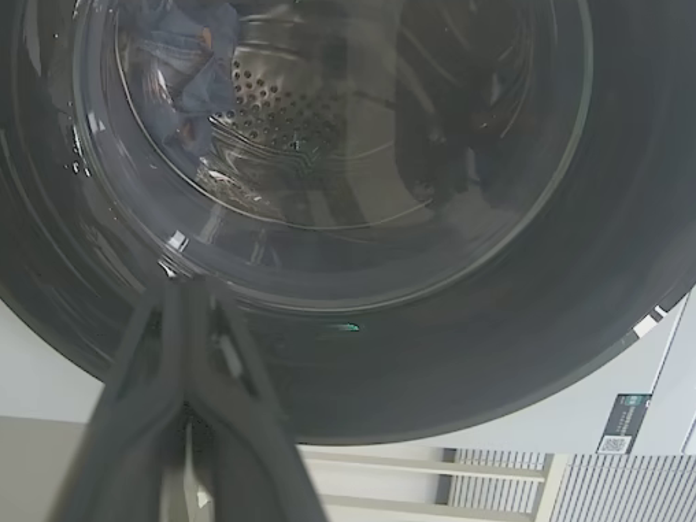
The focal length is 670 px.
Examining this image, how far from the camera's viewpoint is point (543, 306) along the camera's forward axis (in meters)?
0.43

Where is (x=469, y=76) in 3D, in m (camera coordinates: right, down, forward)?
(0.070, -0.107, 0.400)

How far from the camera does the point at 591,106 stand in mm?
381

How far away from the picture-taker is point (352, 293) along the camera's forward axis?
1.480 feet

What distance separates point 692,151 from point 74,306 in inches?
13.80

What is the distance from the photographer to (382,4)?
38.1 centimetres

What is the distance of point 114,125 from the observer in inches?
15.68

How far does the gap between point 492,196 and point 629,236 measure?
0.07 metres

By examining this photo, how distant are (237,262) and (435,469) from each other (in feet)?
0.79

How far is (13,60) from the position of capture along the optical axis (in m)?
0.33

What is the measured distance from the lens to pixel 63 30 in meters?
0.34

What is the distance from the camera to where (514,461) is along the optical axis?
578 mm

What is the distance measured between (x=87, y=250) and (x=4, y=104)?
0.10m

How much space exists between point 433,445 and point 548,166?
0.843ft

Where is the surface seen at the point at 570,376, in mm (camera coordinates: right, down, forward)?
(128, 66, 442)

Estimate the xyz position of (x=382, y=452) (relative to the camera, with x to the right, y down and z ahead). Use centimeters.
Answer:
(2.5, 15.1, 57.3)

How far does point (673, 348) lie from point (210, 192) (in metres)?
0.32

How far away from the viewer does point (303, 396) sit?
0.46m
